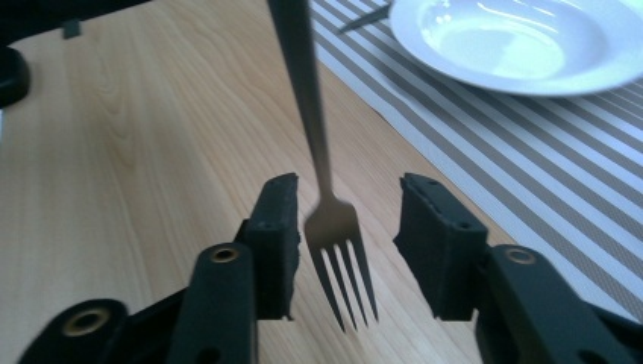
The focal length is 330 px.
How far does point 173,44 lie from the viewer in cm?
37.2

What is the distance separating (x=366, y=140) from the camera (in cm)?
25.9

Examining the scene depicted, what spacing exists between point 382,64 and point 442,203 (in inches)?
10.38

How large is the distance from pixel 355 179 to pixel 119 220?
170mm

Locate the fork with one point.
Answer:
[322, 163]

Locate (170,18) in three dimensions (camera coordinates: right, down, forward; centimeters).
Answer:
(-18.9, -20.5, 41.2)

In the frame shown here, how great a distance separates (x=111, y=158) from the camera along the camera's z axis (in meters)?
0.27

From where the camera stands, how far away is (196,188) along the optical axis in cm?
24.3

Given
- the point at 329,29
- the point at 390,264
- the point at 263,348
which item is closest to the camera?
the point at 263,348

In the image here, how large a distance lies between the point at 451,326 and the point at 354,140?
0.478 ft

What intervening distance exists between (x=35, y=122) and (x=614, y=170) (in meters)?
0.48

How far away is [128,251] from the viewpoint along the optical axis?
21.6 cm

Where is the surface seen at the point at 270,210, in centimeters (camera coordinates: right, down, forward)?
(-1.3, 0.7, 8.4)

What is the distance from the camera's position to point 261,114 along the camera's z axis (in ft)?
0.94

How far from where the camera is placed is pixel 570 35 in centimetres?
30.0

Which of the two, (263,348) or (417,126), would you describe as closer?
(263,348)

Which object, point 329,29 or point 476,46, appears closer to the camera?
point 476,46

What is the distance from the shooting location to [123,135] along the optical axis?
0.28 metres
